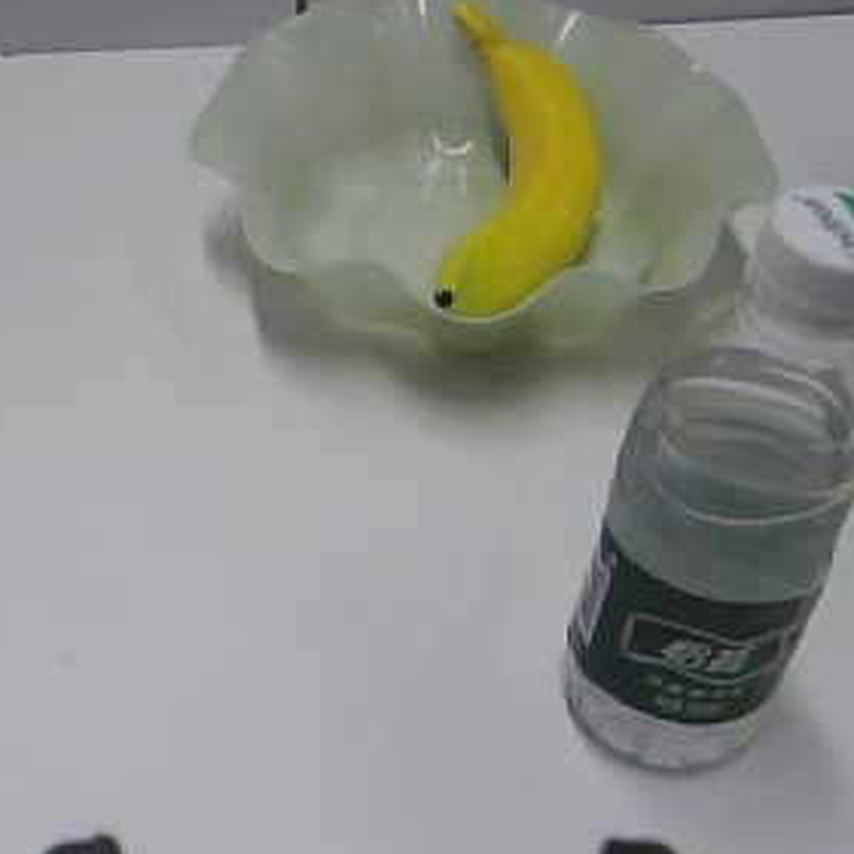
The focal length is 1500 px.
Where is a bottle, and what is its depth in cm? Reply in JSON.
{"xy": [751, 440], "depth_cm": 34.3}
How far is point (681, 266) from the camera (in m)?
0.538
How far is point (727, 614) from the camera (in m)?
0.375
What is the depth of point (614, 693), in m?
0.412
